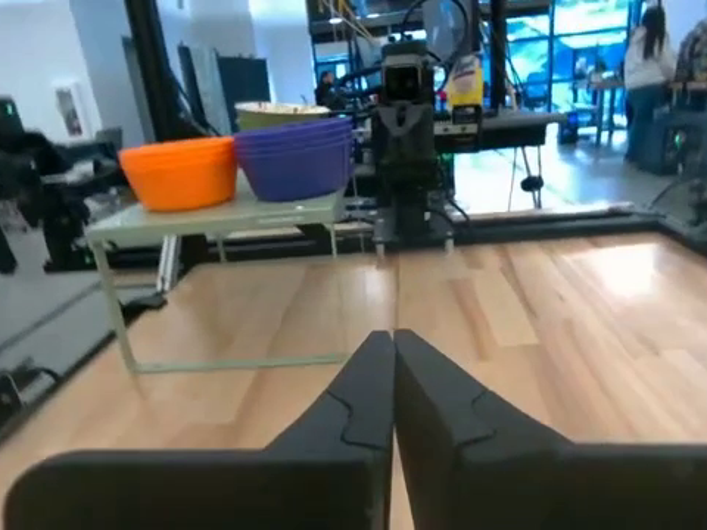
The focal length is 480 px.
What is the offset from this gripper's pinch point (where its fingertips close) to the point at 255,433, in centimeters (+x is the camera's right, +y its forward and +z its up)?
(-8.8, 27.3, -11.6)

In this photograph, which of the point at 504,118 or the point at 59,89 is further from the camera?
the point at 59,89

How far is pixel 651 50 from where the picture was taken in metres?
4.256

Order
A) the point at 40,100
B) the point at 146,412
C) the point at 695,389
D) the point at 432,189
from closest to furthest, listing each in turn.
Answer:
the point at 695,389 → the point at 146,412 → the point at 432,189 → the point at 40,100

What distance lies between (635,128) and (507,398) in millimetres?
4988

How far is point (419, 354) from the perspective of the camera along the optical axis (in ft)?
0.296

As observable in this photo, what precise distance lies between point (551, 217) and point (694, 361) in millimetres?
427

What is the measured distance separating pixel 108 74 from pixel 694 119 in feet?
17.642

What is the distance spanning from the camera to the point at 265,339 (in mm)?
533

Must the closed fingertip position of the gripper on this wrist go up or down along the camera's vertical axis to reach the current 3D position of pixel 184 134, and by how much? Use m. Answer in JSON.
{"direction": "up", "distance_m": 0.220}

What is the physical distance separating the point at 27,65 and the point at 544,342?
5089mm

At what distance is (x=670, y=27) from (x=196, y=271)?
16.357ft

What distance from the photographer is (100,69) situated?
14.699ft

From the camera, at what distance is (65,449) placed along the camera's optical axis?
385mm

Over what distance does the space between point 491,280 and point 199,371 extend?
37.3 centimetres

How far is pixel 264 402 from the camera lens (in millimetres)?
420

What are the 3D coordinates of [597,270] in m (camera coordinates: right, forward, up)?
(0.314, 0.616, -0.007)

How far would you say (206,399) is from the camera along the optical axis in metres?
0.434

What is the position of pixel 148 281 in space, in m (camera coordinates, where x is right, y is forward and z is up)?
(-0.338, 0.780, -0.028)

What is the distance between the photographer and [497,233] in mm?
758

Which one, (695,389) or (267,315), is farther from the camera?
(267,315)

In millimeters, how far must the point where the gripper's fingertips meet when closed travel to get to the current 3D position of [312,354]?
393

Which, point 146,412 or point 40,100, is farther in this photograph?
point 40,100

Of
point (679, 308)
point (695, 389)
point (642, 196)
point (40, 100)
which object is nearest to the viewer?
point (695, 389)

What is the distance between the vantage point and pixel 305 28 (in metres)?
4.451

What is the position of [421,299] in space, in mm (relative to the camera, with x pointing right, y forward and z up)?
(84, 589, -43)

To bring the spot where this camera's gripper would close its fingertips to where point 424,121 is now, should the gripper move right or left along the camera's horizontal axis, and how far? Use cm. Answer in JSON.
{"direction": "right", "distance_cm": 7.5}
